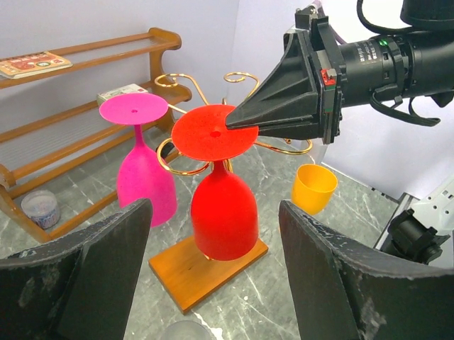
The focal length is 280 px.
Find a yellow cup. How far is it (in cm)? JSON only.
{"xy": [316, 183], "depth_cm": 58.5}
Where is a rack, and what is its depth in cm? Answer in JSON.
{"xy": [153, 42], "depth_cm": 70.2}
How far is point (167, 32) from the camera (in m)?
0.717
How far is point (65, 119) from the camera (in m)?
0.628
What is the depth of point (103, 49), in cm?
62.2
